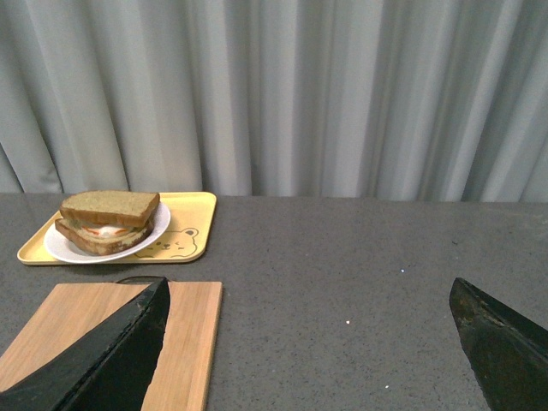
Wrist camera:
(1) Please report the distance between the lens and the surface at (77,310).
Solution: Roughly 448 millimetres
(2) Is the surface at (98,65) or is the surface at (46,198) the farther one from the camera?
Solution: The surface at (46,198)
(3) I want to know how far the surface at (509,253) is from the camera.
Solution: Roughly 573 millimetres
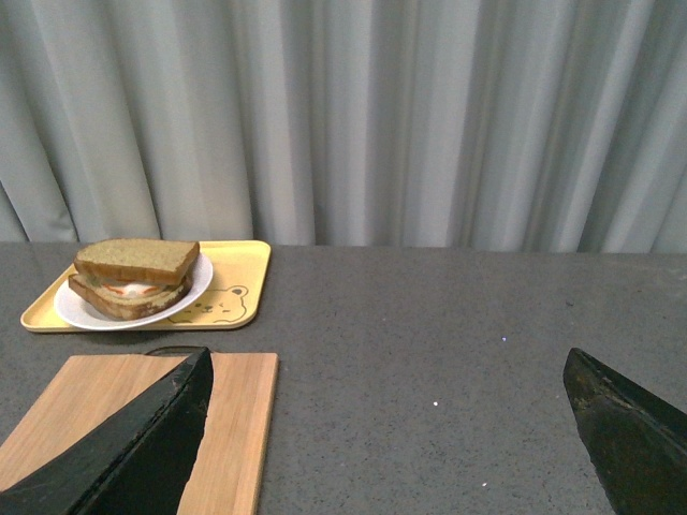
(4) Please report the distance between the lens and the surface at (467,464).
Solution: Roughly 387 millimetres
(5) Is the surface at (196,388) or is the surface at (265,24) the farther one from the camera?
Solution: The surface at (265,24)
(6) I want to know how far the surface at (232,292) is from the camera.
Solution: Roughly 628 millimetres
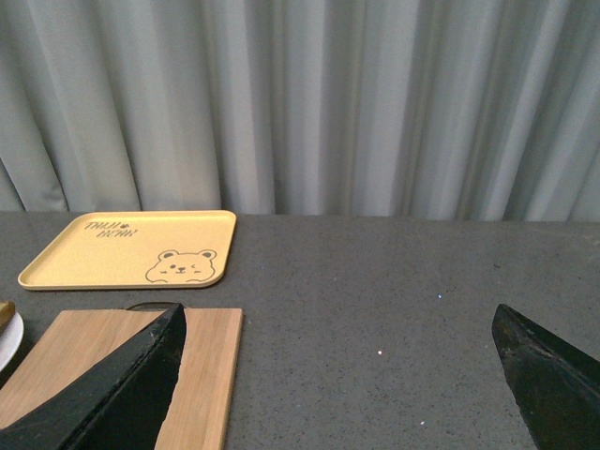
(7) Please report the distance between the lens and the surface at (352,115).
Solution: Roughly 706 millimetres
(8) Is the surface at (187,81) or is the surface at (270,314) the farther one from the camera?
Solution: The surface at (187,81)
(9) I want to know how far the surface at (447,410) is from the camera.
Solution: Roughly 382 millimetres
